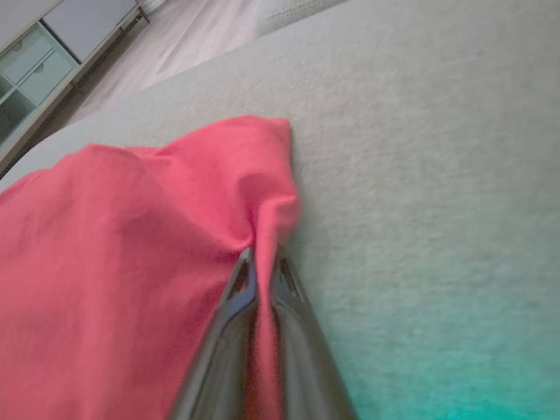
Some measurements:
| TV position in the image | Can't see any TV |
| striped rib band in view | No |
| Distance (point column 314, row 307, point column 118, row 377) | 62 millimeters |
| red garment position in the image | column 92, row 262 |
| point column 544, row 238 z distance from camera | 80 millimeters |
